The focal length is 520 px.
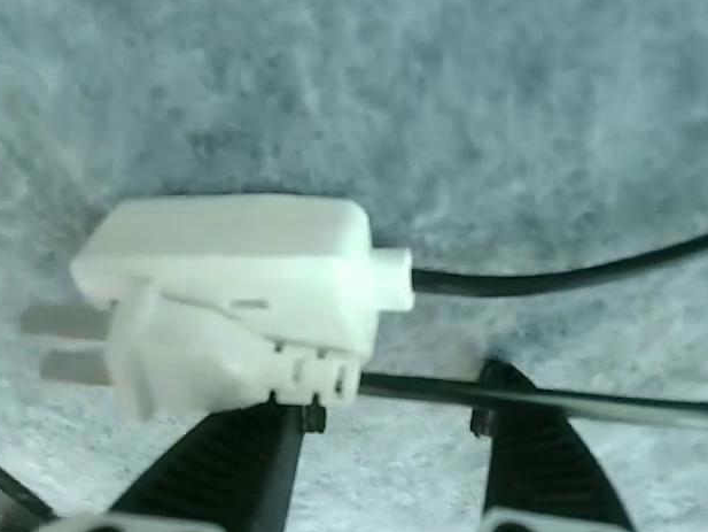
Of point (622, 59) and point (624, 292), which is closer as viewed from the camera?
point (622, 59)

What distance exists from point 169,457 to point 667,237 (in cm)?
9.8

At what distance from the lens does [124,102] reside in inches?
3.58

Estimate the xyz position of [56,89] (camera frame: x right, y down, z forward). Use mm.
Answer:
(-51, -31, 91)

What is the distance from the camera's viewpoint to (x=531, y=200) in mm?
95

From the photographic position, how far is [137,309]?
0.327 ft

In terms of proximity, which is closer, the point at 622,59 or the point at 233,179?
the point at 622,59

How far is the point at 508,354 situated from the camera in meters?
0.125

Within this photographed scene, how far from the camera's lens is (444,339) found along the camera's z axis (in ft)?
0.411

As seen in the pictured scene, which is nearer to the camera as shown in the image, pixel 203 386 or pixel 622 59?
pixel 622 59

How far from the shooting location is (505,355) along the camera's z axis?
12.6 centimetres

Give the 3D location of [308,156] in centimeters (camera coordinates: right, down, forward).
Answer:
(-0.8, -2.0, 9.4)

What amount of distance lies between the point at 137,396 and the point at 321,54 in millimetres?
73

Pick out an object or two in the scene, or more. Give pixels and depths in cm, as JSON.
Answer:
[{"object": "grey carpet", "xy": [502, 131], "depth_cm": 8.7}]

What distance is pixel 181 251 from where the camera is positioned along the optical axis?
0.096m

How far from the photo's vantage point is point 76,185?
0.105 m

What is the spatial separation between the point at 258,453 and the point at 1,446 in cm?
14.4

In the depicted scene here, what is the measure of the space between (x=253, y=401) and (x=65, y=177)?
2.30 inches
